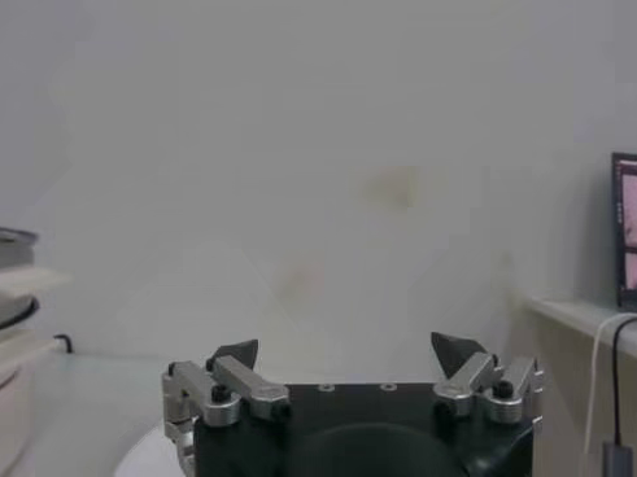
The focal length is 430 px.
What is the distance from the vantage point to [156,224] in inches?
28.01

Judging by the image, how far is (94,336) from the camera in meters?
0.709

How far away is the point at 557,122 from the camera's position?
2.378 ft

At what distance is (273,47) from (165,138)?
23.1cm

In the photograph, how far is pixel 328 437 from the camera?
13.4 cm

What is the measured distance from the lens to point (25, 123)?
719 millimetres

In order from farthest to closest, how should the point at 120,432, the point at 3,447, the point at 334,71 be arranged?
1. the point at 334,71
2. the point at 120,432
3. the point at 3,447

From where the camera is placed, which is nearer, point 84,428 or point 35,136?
point 84,428

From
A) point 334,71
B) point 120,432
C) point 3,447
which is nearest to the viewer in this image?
point 3,447

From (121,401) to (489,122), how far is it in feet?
2.309

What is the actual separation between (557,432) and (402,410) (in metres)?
0.770

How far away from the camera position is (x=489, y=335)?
2.417 feet

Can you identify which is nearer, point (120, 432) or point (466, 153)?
point (120, 432)

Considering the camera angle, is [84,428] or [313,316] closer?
[84,428]

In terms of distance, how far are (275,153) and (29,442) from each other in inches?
19.61

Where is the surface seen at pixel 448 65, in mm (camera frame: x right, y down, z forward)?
(217, -289, 712)

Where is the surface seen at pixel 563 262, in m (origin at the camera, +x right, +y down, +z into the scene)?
(0.431, 0.042, 0.736)

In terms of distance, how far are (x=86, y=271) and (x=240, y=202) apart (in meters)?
0.278

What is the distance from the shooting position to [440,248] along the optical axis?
0.724 metres

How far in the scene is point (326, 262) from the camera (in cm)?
71.7

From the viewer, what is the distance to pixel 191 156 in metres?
0.709

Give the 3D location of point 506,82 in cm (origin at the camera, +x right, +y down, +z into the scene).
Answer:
(31.9, -26.4, 71.7)

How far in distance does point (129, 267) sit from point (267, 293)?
0.232 m
